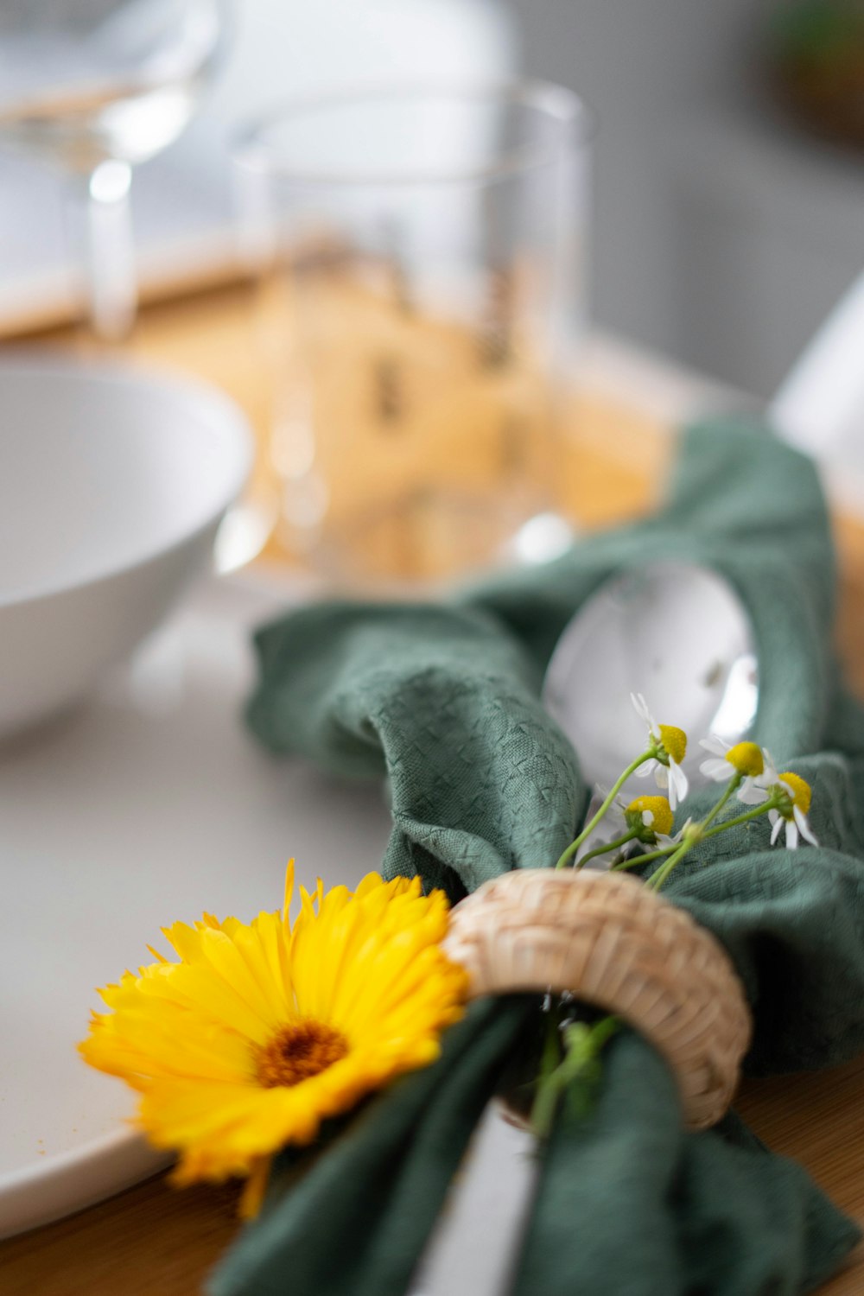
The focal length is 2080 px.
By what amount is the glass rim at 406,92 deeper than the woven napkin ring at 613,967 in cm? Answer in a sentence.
My estimate is 21 cm.
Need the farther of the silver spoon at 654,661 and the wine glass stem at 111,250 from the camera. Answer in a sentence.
The wine glass stem is the farther one.
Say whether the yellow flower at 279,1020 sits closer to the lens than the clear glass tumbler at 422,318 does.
yes
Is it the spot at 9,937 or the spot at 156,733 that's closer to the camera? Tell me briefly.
The spot at 9,937, by the look of it.
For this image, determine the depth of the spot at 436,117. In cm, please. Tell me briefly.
Somewhere near 50 cm.
